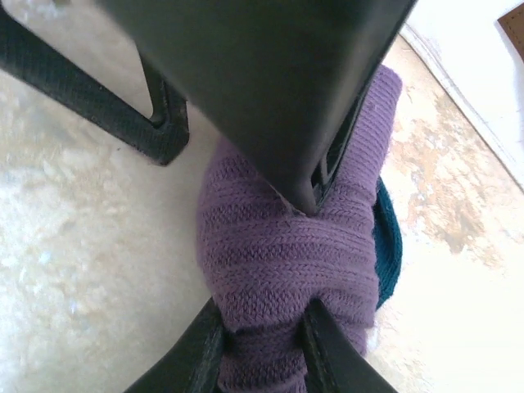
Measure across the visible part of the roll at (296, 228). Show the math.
Real span ≈ 4.8 cm
Endpoints: (197, 218), (372, 237)
Span in pixels = √((372 − 197)² + (237 − 218)²) = 176 px
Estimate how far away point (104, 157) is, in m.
0.104
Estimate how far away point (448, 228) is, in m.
0.170
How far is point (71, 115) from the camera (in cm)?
10.3
